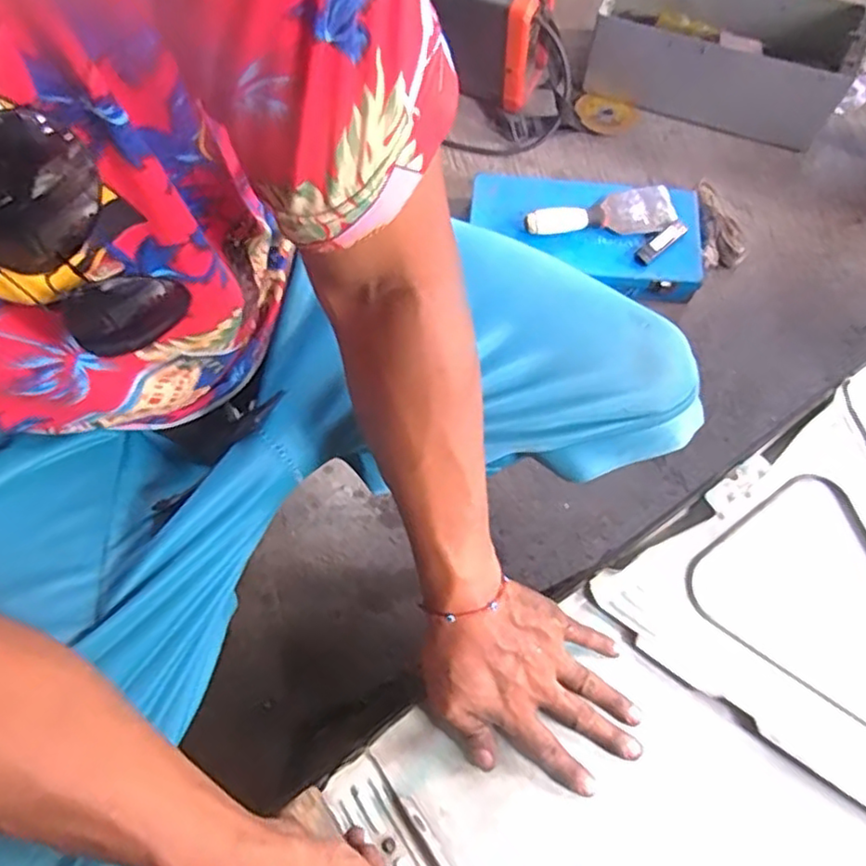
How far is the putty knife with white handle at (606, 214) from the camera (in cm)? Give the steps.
Endpoints: (524, 222), (675, 208)
True size ≈ 19.1 cm
Apparent size = √((675 - 524)² + (222 - 208)²) = 152 px
Focal length ≈ 650 px
Depth = focal length · true size / apparent size = 650 · 19.1 / 152 = 81.7 cm
